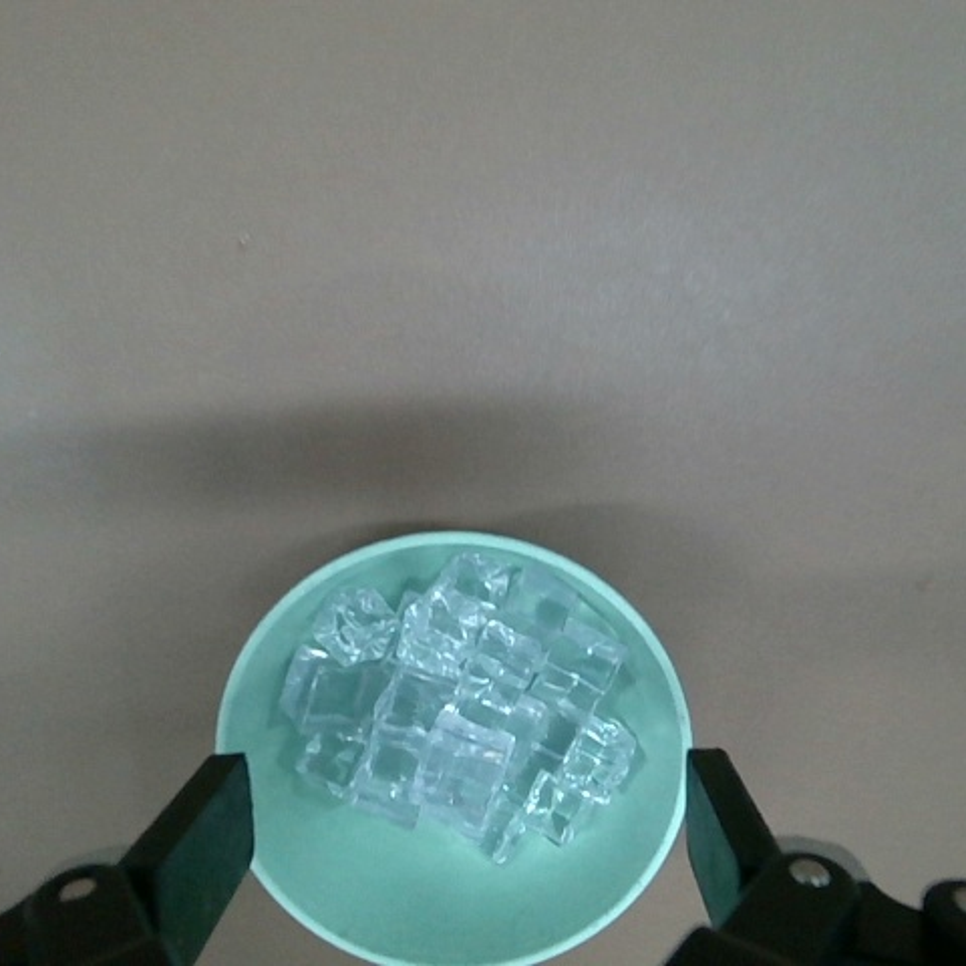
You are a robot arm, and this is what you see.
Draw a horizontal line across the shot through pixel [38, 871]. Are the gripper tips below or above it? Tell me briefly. The gripper tips appear above pixel [38, 871] in the shot.
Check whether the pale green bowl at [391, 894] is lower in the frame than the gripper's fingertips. Yes.
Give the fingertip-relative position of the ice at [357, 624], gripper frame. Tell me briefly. Travel 0.037 m left, 0.011 m up and 0.069 m forward.
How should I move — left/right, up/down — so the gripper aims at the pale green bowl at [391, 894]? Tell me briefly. About 0.029 m left and 0.080 m down.
